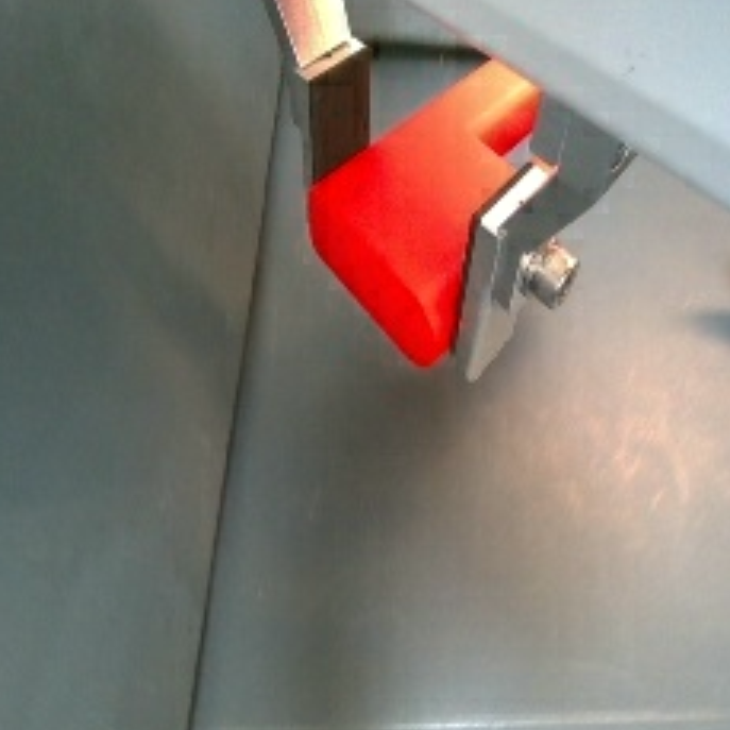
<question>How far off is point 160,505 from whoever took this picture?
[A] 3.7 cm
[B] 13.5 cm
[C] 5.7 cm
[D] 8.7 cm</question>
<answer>[B] 13.5 cm</answer>
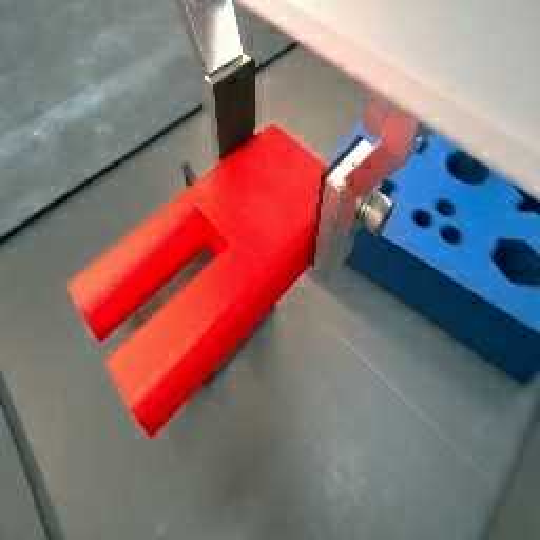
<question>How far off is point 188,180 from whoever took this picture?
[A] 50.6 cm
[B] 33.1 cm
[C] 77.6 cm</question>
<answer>[B] 33.1 cm</answer>
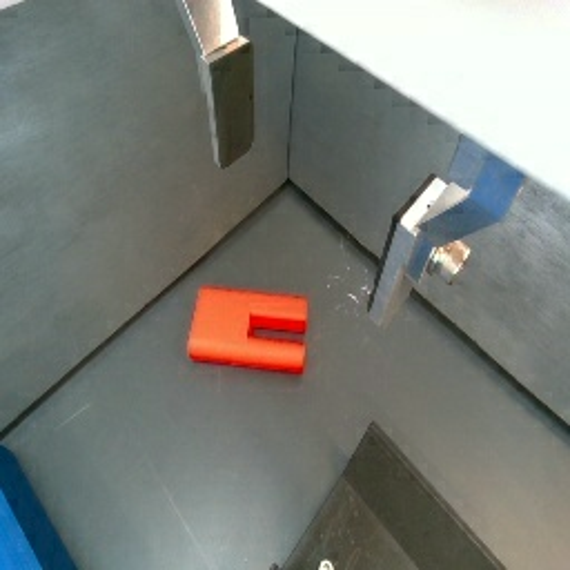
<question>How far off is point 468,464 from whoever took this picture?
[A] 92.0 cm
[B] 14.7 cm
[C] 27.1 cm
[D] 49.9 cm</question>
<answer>[C] 27.1 cm</answer>
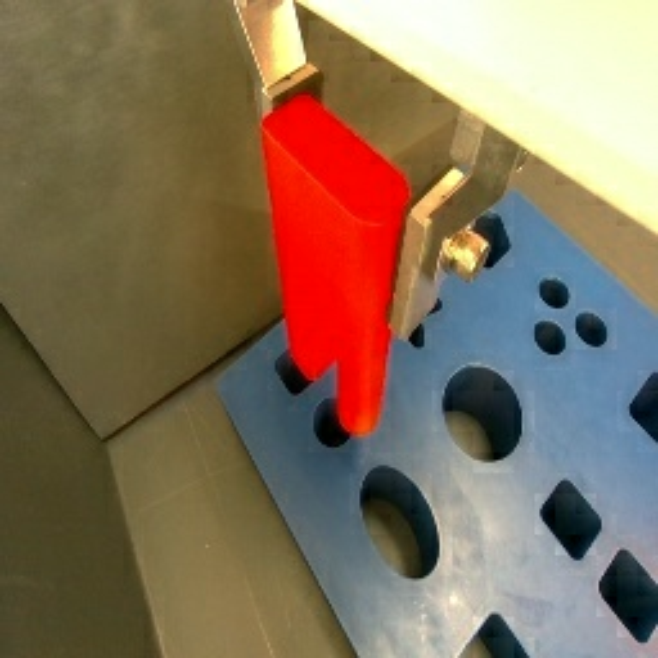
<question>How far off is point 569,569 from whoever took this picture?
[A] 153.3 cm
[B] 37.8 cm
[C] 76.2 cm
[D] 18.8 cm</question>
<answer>[D] 18.8 cm</answer>
